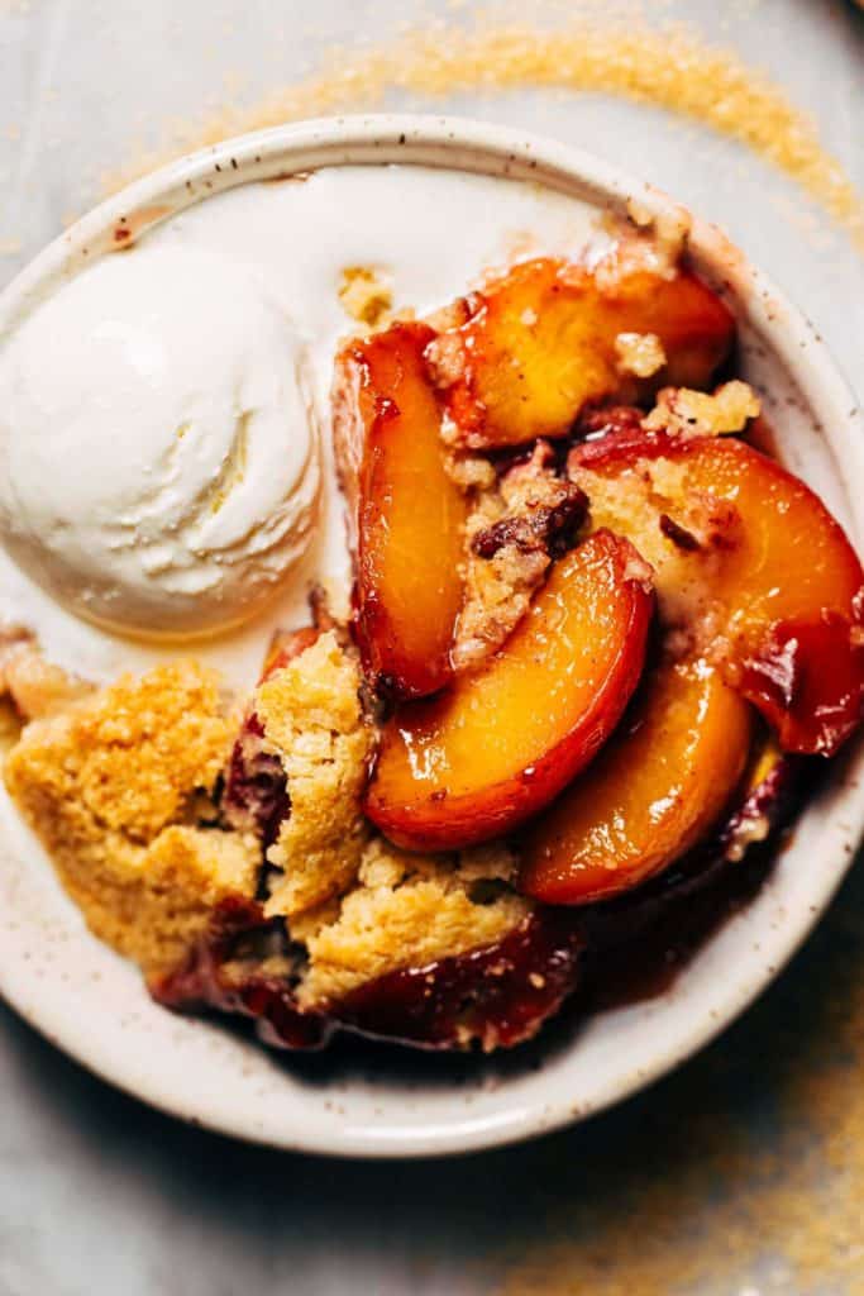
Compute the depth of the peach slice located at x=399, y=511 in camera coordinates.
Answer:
approximately 330 mm
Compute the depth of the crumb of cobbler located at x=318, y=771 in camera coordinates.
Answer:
approximately 334 mm
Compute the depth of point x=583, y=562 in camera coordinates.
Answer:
approximately 326 mm
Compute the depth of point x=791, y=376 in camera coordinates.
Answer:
approximately 349 mm
